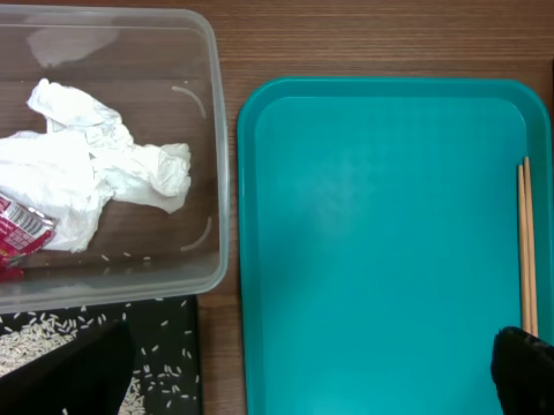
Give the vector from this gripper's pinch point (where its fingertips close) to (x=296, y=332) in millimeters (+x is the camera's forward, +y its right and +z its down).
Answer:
(250, 10, 81)

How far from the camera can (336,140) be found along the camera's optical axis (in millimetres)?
349

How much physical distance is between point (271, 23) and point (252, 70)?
0.160ft

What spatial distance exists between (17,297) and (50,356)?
21.9cm

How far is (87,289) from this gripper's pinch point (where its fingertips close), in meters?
0.221

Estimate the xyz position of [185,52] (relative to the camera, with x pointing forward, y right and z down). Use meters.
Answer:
(0.298, -0.070, -0.120)

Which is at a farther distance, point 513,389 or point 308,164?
point 308,164

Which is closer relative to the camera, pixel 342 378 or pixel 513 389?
pixel 513 389

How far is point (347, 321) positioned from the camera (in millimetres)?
346

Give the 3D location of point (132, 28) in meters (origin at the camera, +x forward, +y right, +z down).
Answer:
(0.255, -0.094, -0.117)

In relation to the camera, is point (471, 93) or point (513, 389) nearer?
point (513, 389)

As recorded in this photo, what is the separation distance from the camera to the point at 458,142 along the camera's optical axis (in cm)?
35.2

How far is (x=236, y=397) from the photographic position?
0.344 metres

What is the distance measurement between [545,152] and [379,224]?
7.14 inches

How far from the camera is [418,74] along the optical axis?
35.5 centimetres

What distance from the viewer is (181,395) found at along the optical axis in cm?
33.7

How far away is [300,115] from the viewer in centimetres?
34.7

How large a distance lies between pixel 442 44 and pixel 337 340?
307 mm

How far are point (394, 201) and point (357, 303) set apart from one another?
0.104 m

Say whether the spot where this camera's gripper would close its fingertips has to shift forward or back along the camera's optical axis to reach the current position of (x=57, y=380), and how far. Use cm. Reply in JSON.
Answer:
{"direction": "back", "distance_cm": 2.3}

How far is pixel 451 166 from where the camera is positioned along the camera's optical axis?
0.352 m

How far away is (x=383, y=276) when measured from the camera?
1.143 feet

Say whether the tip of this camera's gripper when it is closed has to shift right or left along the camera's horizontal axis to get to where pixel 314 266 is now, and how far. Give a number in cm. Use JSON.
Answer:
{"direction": "right", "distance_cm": 2.7}

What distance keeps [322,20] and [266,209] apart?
18.7 cm

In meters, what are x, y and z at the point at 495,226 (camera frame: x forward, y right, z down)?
(0.353, 0.219, 0.019)
